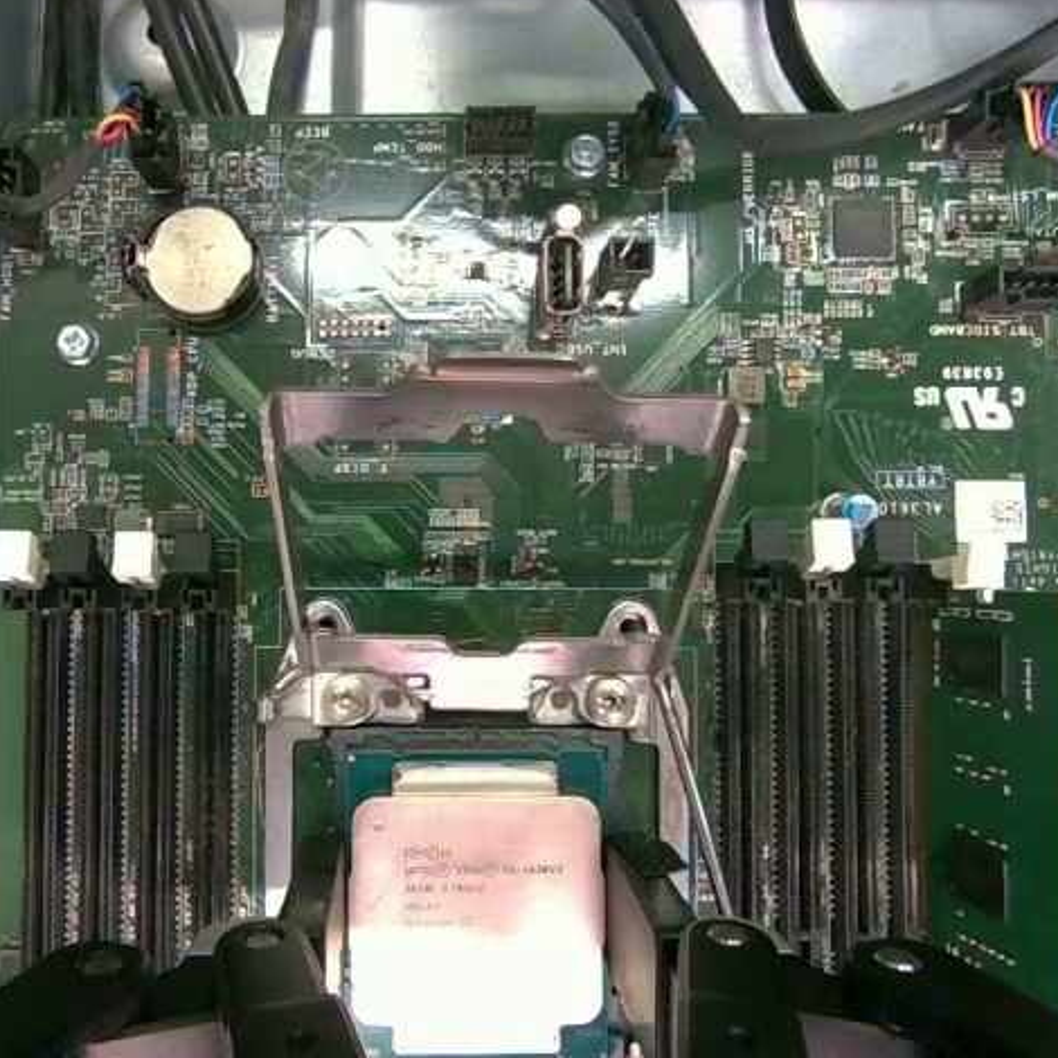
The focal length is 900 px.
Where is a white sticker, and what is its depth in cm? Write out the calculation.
Pixel: (991, 507)
Edge pixels: (955, 512), (1025, 512)
Size in pixels = 1025 - 955 = 70 px
True size ≈ 1.3 cm
Depth = focal length · true size / size in pixels = 900 · 1.3 / 70 = 16.7 cm
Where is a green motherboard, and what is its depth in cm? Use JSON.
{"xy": [845, 293], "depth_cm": 16.5}
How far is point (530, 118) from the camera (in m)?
0.165
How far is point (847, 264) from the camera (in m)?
0.165
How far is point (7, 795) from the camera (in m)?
0.161
